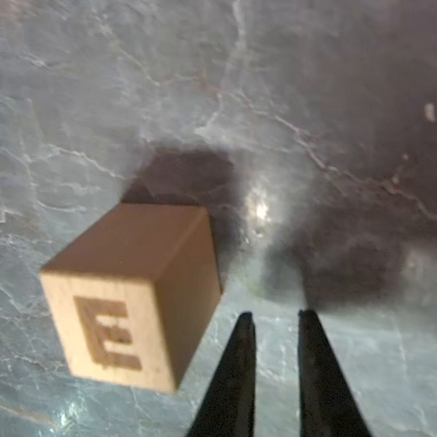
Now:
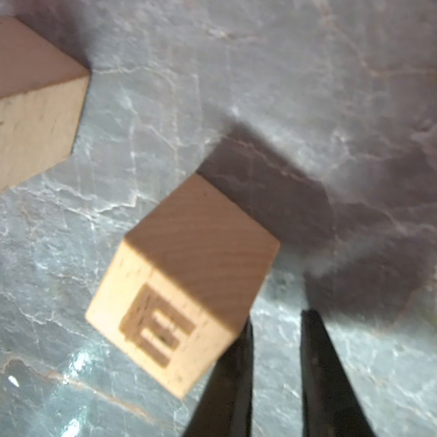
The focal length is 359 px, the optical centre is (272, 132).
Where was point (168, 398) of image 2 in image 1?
[68, 402]
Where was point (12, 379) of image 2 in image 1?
out of view
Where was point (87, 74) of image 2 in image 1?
out of view
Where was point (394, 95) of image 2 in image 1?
[175, 99]
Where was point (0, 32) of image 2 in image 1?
out of view
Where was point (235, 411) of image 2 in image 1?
on the gripper
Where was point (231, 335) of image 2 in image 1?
moved
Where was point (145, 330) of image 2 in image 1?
moved
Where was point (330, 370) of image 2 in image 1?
on the gripper
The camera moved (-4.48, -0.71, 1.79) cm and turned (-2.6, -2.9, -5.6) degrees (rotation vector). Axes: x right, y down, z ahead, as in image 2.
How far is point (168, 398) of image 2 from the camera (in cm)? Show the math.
In image 1: (68, 402)
Lens distortion: small, but non-square pixels can throw off triangulation
Depth ≈ 13.6 cm
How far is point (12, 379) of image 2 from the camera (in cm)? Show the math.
In image 1: out of view, so can't triangulate
Depth ≈ 17.3 cm
